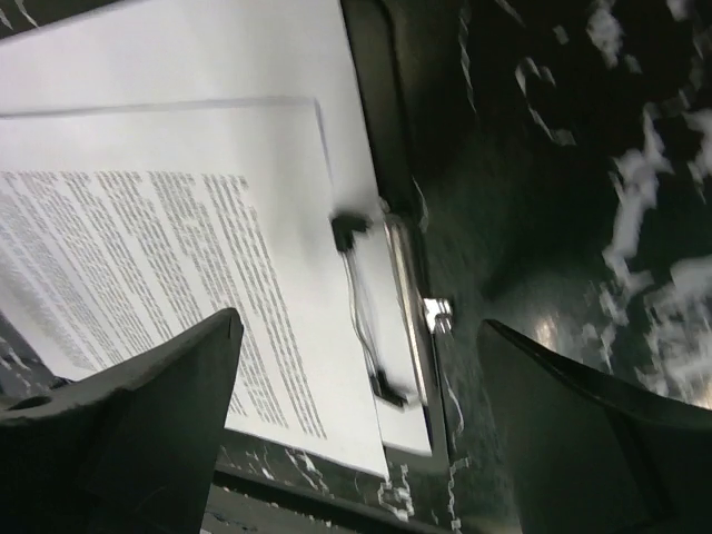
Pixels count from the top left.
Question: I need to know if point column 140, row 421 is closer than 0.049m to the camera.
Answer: no

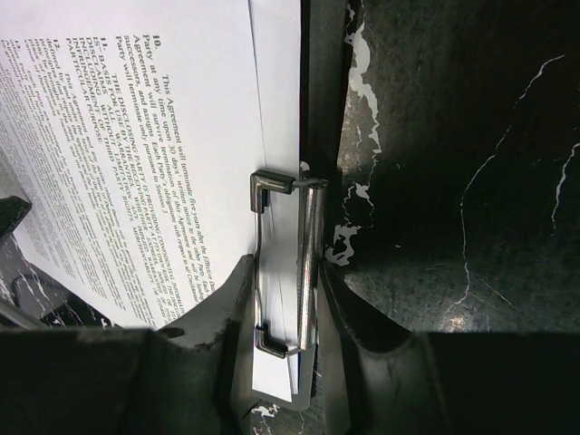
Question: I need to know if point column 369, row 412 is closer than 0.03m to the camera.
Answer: no

